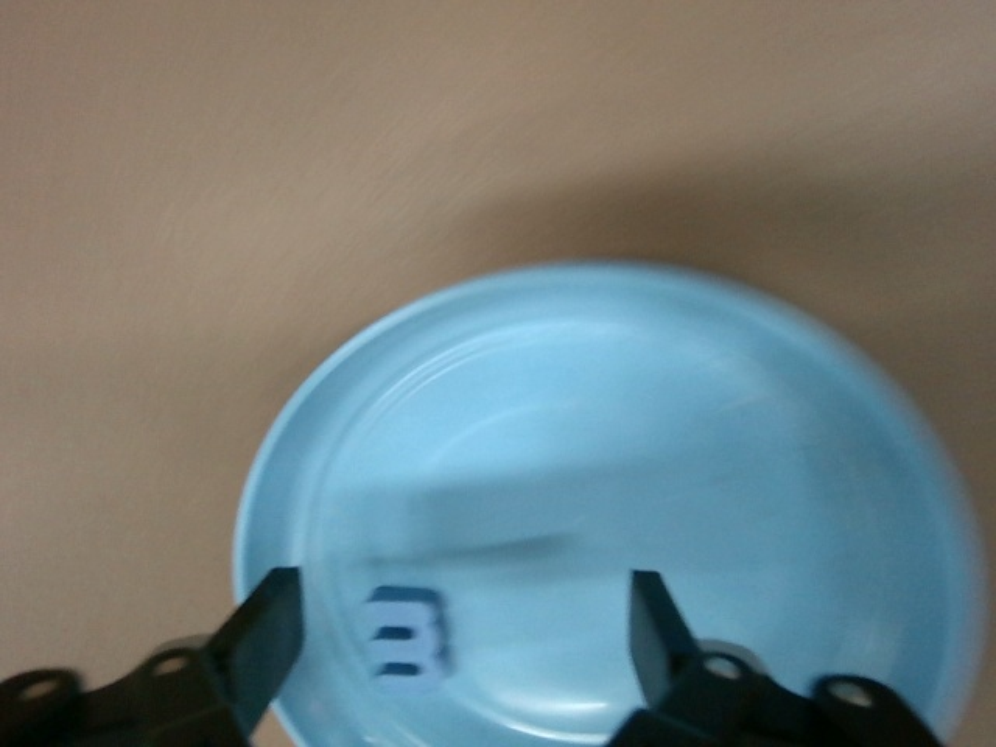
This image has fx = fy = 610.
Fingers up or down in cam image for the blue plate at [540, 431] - up
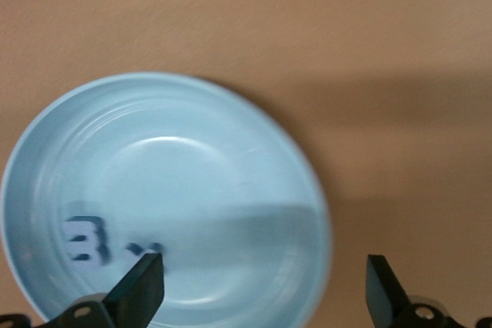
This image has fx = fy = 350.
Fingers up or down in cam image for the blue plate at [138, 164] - up
